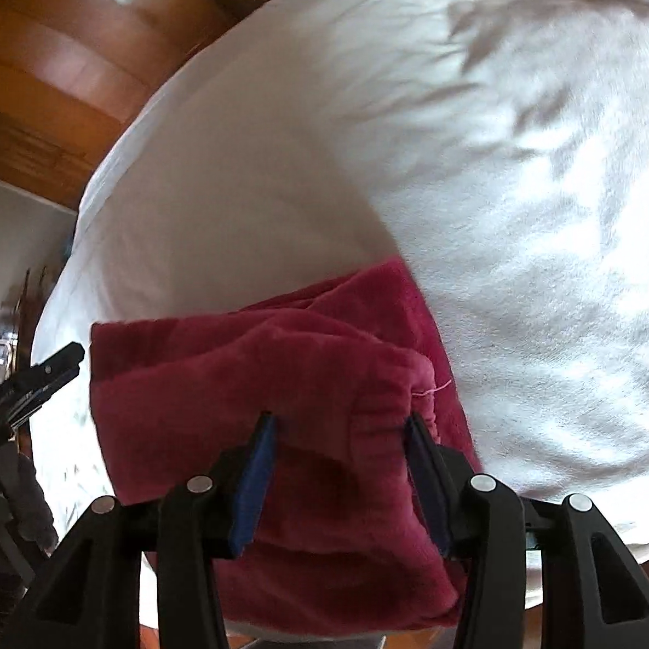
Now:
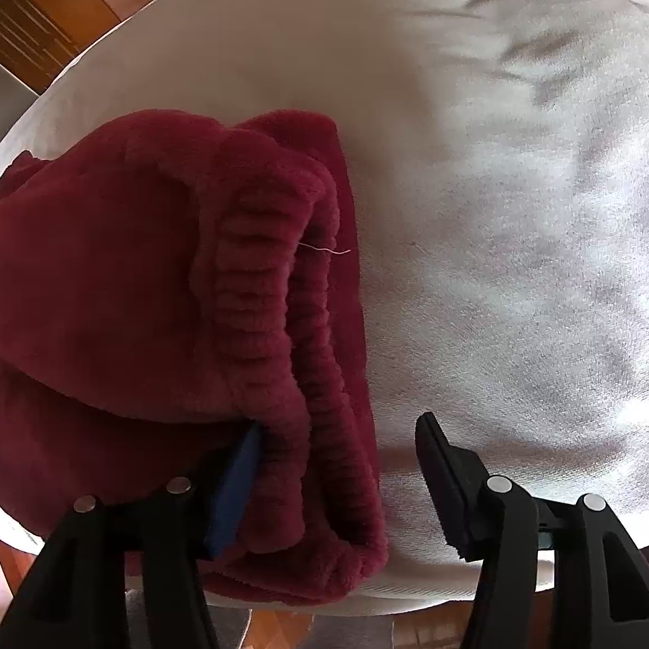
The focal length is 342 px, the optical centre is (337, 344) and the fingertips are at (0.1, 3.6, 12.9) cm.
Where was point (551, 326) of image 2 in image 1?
[602, 376]
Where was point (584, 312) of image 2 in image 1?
[626, 357]
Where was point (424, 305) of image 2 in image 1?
[509, 390]
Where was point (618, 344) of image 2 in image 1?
out of view
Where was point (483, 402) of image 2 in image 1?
[564, 445]
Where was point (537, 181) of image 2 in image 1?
[572, 256]
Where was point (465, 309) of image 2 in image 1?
[539, 385]
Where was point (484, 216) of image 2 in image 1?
[538, 306]
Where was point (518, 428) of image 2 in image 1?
[592, 457]
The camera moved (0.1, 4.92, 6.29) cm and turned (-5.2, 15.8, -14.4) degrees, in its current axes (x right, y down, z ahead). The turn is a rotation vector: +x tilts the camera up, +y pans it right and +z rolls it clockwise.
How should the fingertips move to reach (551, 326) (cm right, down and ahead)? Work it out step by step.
Match in image 1: (602, 376)
Lens distortion: too large to triangulate
Depth ≈ 15.5 cm
Right of the camera ≈ 11.3 cm
Down from the camera ≈ -1.0 cm
Offset = (right, down, depth) - fingertips = (11.3, -1.0, 15.5) - (0.1, 3.6, 12.9) = (11.2, -4.6, 2.6) cm
Is that point where the fingertips would close? no
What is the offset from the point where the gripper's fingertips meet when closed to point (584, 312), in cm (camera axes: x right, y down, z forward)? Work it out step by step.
Match in image 1: (626, 357)
Lens distortion: too large to triangulate
Depth ≈ 15.1 cm
Right of the camera ≈ 13.5 cm
Down from the camera ≈ -1.7 cm
Offset = (right, down, depth) - fingertips = (13.5, -1.7, 15.1) - (0.1, 3.6, 12.9) = (13.4, -5.3, 2.2) cm
Is that point where the fingertips would close? no
